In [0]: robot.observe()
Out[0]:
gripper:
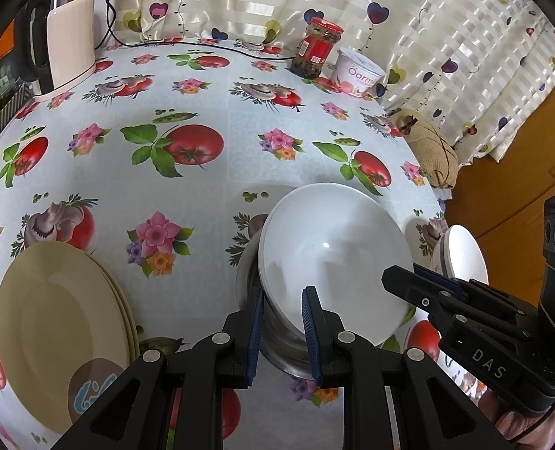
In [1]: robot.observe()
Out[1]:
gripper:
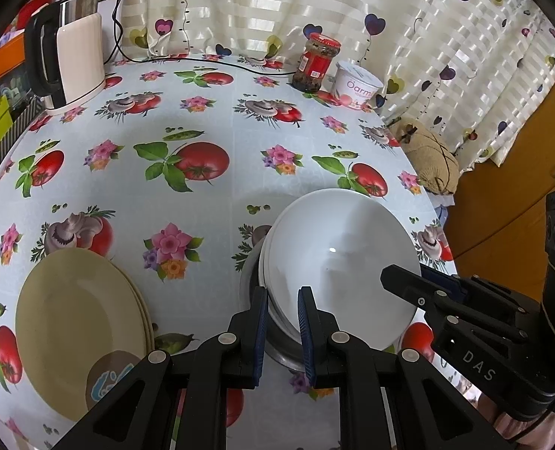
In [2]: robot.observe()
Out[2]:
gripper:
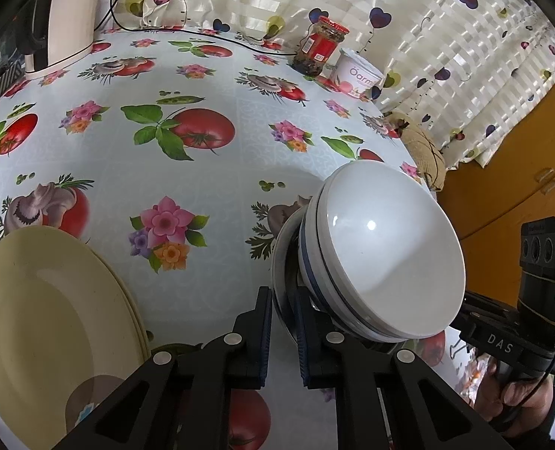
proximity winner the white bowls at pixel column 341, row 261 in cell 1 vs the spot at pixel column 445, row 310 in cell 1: spot at pixel column 445, row 310 in cell 1
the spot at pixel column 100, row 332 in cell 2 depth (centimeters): 8.1
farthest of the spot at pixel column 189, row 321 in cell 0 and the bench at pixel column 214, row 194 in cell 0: bench at pixel column 214, row 194 in cell 0
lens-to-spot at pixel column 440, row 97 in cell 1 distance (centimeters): 56.8
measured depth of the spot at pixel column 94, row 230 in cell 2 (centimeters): 12.5
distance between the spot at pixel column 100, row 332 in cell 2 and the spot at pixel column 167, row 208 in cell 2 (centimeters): 10.1
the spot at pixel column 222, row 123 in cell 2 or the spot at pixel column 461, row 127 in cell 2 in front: spot at pixel column 222, row 123 in cell 2
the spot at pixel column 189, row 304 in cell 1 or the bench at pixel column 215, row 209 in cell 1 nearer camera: spot at pixel column 189, row 304 in cell 1
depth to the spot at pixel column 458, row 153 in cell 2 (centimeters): 68.2
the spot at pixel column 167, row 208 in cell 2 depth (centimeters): 15.7
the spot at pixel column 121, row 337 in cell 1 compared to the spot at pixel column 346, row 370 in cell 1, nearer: spot at pixel column 346, row 370 in cell 1
